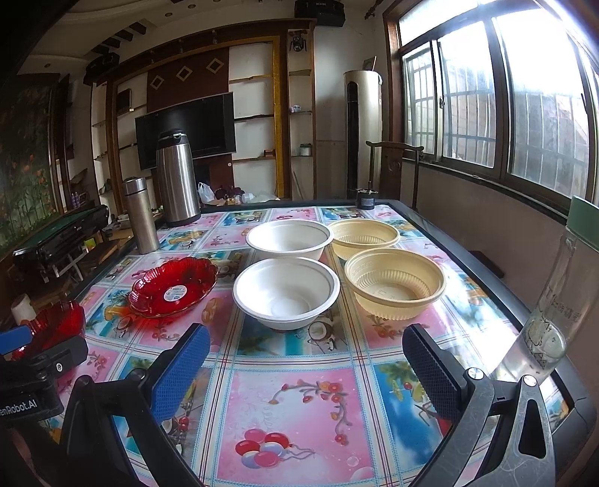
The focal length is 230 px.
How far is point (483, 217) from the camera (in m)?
0.969
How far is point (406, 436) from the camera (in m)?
0.140
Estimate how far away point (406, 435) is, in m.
0.142
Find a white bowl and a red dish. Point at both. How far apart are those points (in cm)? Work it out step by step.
White bowl: pixel (283, 293), depth: about 32.7 cm
Red dish: pixel (173, 286), depth: about 34.7 cm
Difference in the image plane: about 19.5 cm
Depth difference = 34.7 - 32.7 = 2.0 cm
Total distance = sqrt(difference in the image plane^2 + depth difference^2) = sqrt(19.5^2 + 2.0^2) = 19.6 cm
